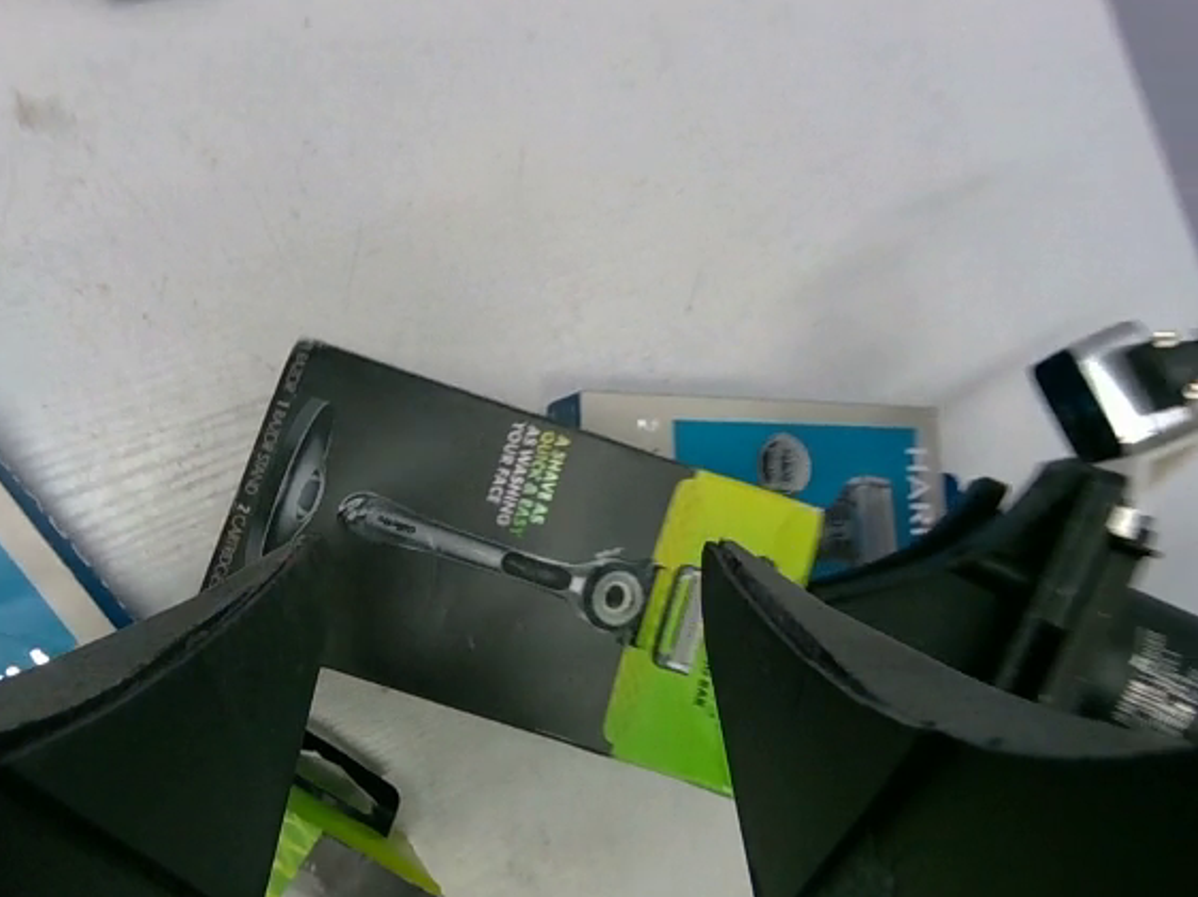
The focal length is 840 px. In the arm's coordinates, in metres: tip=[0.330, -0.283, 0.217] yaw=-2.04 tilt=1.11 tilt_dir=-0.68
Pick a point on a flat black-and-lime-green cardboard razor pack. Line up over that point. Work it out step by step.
Flat black-and-lime-green cardboard razor pack: pixel (478, 544)
Going straight down, the gripper lands at: (384, 574)
Gap right in the image ≈ 0.027 m
Gap up in the image ≈ 0.010 m
Image right, in the arm's axes = (cos(yaw), sin(yaw)) = (cos(-2.04), sin(-2.04)) = (-0.452, -0.892)
Image up, in the arm's axes = (-sin(yaw), cos(yaw)) = (0.892, -0.452)
Move = gap right · image right + gap up · image up = 0.027 · (-0.452, -0.892) + 0.010 · (0.892, -0.452) = (-0.003, -0.029) m
New position = tip + move = (0.330, -0.283) + (-0.003, -0.029) = (0.327, -0.312) m
Distance to move = √((-0.003)² + (-0.029)²) = 0.029 m
Lined up before the move (within 0.02 m)? 0.029 ≥ 0.02, so no
